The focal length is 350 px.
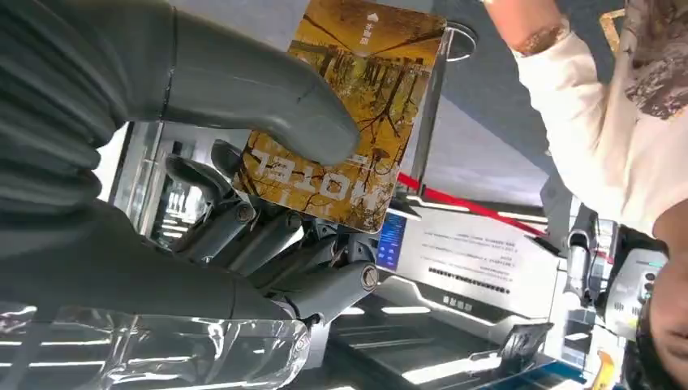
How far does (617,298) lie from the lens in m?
1.508

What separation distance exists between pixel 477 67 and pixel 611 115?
5.872ft

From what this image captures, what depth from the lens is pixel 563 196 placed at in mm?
2966

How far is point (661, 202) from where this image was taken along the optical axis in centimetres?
51.5

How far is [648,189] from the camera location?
525 mm

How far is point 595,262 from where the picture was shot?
5.561 ft

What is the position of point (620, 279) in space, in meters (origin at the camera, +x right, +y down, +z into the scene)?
(1.207, 0.360, 1.521)

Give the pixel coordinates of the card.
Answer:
(360,119)

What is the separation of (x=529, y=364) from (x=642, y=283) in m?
3.765

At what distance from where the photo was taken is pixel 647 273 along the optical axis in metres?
1.457

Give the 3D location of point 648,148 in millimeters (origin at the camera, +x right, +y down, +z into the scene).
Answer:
(458, -75, 523)

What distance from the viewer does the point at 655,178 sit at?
517 millimetres

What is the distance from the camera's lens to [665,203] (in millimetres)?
512
